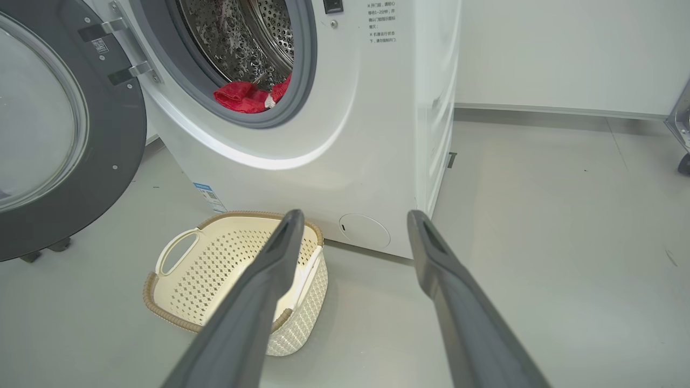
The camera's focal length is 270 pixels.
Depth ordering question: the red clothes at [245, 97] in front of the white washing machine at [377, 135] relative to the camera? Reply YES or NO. NO.
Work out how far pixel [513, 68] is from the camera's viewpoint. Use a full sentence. From where the picture was taken, pixel [513, 68] is about 70.7 cm away.
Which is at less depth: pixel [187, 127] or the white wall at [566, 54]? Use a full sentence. Checking pixel [187, 127] against the white wall at [566, 54], the one with less depth is pixel [187, 127].
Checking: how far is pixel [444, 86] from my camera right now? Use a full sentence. The z-distance from the camera to pixel [444, 86] is 48.7 cm.
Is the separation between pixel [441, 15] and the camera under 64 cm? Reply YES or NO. YES.
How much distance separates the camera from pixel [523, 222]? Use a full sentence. Seen from the camera, pixel [523, 222] lies at a depth of 56.8 cm.
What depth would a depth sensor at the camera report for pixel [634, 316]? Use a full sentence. Pixel [634, 316] has a depth from the camera of 39.0 cm.
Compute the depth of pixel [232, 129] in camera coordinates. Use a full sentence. In camera coordinates, pixel [232, 129] has a depth of 50.6 cm.
